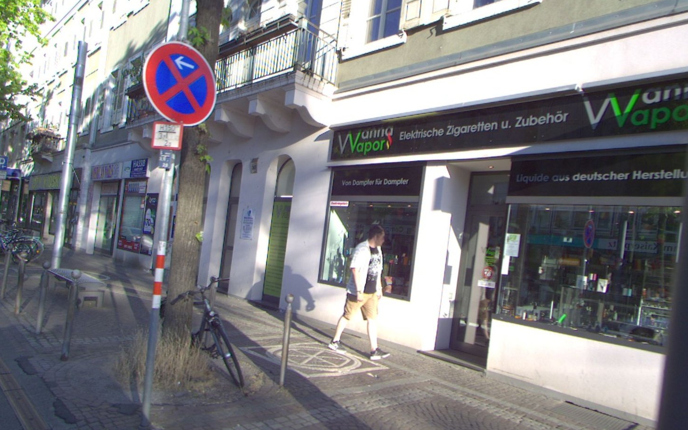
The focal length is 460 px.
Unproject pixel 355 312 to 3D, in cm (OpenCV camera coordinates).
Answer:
(16, 138, 671)

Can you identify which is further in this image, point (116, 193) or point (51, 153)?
point (51, 153)

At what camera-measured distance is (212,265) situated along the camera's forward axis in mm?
12119

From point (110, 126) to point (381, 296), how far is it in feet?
55.0

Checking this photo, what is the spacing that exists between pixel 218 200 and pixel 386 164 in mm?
5755

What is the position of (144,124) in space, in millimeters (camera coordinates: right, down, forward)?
(-5902, -2576, 13771)

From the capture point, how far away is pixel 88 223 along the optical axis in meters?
20.0

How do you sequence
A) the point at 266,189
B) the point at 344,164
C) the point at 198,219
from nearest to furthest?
the point at 198,219 < the point at 344,164 < the point at 266,189

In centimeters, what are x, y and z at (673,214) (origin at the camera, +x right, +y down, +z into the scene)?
(408, 0, 589)

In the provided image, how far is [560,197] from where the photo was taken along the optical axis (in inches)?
238

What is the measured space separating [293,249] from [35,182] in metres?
23.8

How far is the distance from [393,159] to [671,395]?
196 inches

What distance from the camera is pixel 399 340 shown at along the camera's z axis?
294 inches

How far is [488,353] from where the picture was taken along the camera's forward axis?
7183mm

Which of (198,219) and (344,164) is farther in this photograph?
(344,164)

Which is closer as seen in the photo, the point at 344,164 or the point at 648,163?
the point at 648,163

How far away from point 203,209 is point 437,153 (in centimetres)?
409

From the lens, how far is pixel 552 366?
5789 millimetres

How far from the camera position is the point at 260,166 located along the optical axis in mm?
10953

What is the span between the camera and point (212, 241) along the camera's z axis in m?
12.1

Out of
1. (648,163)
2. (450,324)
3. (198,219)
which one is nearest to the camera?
(198,219)

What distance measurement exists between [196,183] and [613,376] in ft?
16.8

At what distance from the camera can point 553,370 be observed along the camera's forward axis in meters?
5.80
